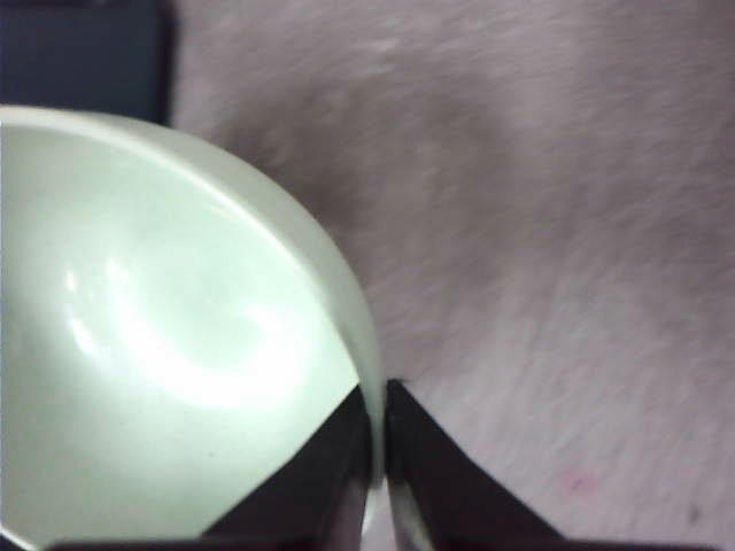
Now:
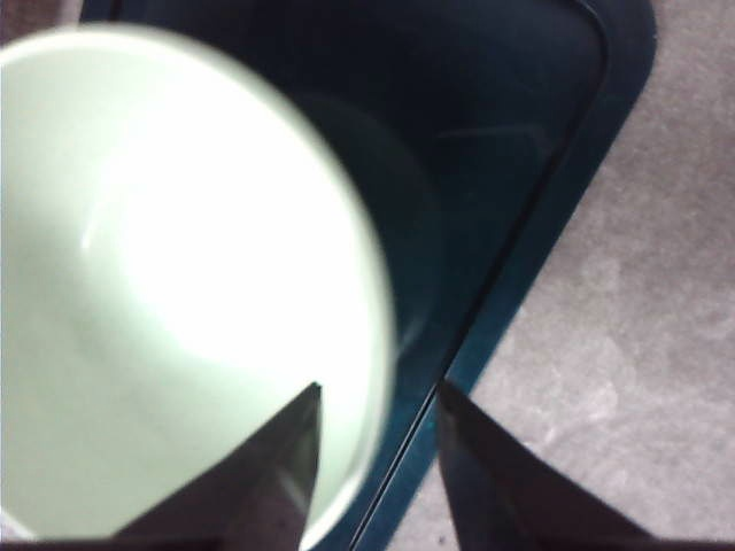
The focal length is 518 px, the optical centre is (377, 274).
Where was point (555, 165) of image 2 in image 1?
[147, 93]
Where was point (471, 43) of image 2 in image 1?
[82, 45]
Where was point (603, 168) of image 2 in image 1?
[178, 85]
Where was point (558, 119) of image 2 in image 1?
[139, 66]
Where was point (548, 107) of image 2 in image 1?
[132, 61]
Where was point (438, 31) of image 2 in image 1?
[64, 47]
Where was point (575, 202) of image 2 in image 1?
[167, 110]
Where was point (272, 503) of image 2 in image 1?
on the gripper
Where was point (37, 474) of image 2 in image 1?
out of view
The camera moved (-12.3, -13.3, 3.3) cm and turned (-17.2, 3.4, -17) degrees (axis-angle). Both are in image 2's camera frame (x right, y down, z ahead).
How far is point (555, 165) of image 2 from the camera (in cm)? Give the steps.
Same point in image 1: (147, 93)
Lens distortion: small
Without the rotation = (147, 93) rotated by (17.2, -3.4, 17) degrees = (163, -201)
Shift in x = 163 − 555 = -392 px
Pixels from centre = 163 − 377 = -214 px
Depth = (focal length × move right − pixels from centre × move ahead) ÷ shift = (518 × (-12.3) − (-214) × 3.3) ÷ (-392) = (-6371.4 − (-706.2)) ÷ (-392) = -5665.2 ÷ (-392) = 14.5 cm
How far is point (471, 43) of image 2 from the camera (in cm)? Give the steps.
Same point in image 1: (82, 45)
Lens distortion: small
Without the rotation = (82, 45) rotated by (17.2, -3.4, 17) degrees = (91, -305)
Shift in x = 91 − 471 = -380 px
Pixels from centre = 91 − 377 = -286 px
Depth = (focal length × move right − pixels from centre × move ahead) ÷ shift = (518 × (-12.3) − (-286) × 3.3) ÷ (-380) = (-6371.4 − (-943.8)) ÷ (-380) = -5427.6 ÷ (-380) = 14.3 cm
